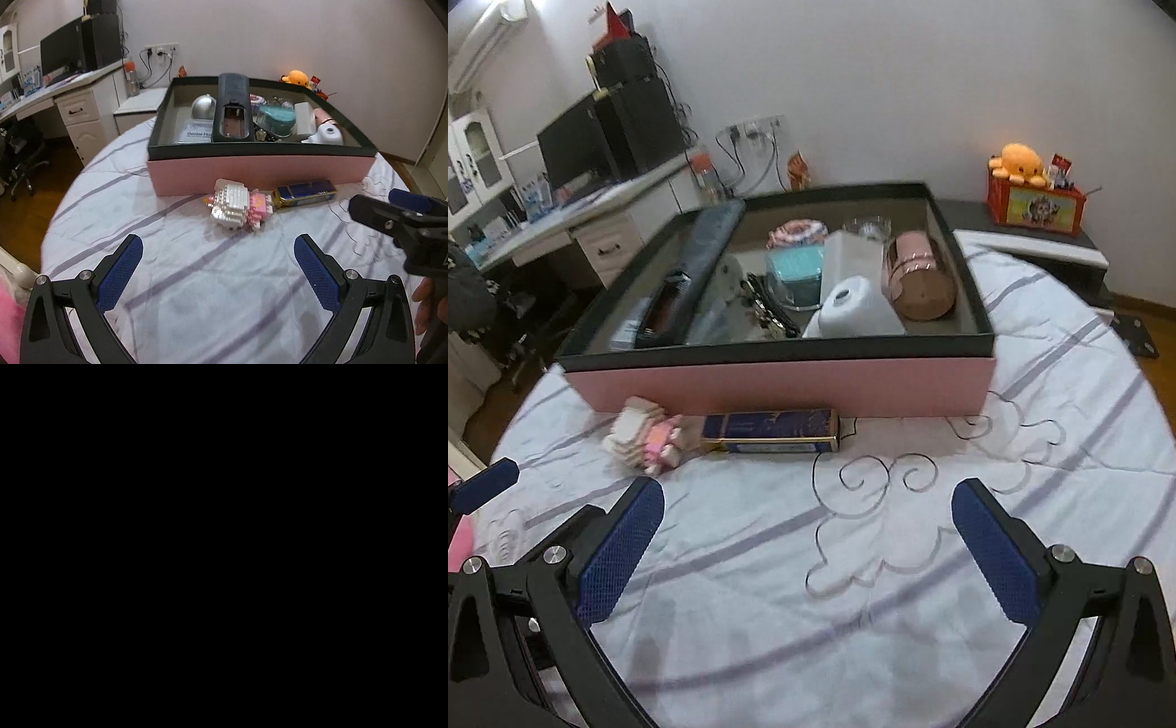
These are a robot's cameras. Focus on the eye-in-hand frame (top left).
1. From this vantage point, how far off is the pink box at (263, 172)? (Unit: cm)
Approx. 17.5 cm.
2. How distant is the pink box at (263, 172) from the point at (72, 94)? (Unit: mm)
Approx. 1078 mm.
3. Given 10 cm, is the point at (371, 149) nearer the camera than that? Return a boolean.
False
